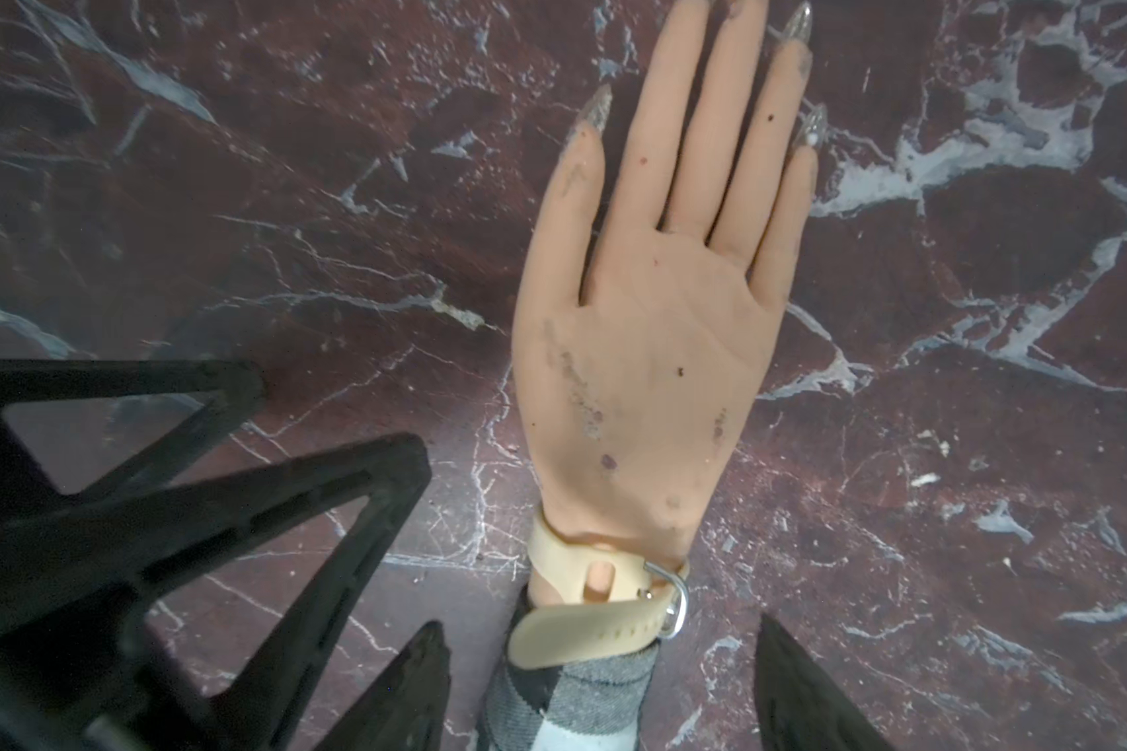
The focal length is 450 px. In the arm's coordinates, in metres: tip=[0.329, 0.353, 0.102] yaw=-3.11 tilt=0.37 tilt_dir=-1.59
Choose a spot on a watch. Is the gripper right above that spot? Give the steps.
Watch: pixel (593, 635)
Spot straight below the gripper: (599, 557)
Error right in the picture ≈ -0.002 m
Error up in the picture ≈ -0.019 m
Picture right, in the arm's axes = (cos(yaw), sin(yaw)) = (cos(-3.11), sin(-3.11)) = (-1.000, -0.032)
Picture up, in the arm's axes = (-sin(yaw), cos(yaw)) = (0.032, -1.000)
Move = error right * picture right + error up * picture up = -0.002 * (-1.000, -0.032) + (-0.019) * (0.032, -1.000) = (0.001, 0.019) m
Target = tip + move = (0.329, 0.353) + (0.001, 0.019) = (0.330, 0.372) m
Distance to move = sqrt(0.001^2 + 0.019^2) = 0.019 m
Lined up (within 0.02 m)? 0.019 < 0.02, so yes
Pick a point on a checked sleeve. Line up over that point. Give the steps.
Checked sleeve: pixel (566, 726)
Spot straight below the gripper: (599, 557)
Error right in the picture ≈ -0.011 m
Error up in the picture ≈ -0.053 m
Picture right, in the arm's axes = (cos(yaw), sin(yaw)) = (cos(-3.11), sin(-3.11)) = (-1.000, -0.032)
Picture up, in the arm's axes = (-sin(yaw), cos(yaw)) = (0.032, -1.000)
Move = error right * picture right + error up * picture up = -0.011 * (-1.000, -0.032) + (-0.053) * (0.032, -1.000) = (0.009, 0.053) m
Target = tip + move = (0.329, 0.353) + (0.009, 0.053) = (0.338, 0.406) m
Distance to move = sqrt(0.009^2 + 0.053^2) = 0.054 m
Lined up before moving (within 0.02 m)? 0.054 >= 0.02, so no
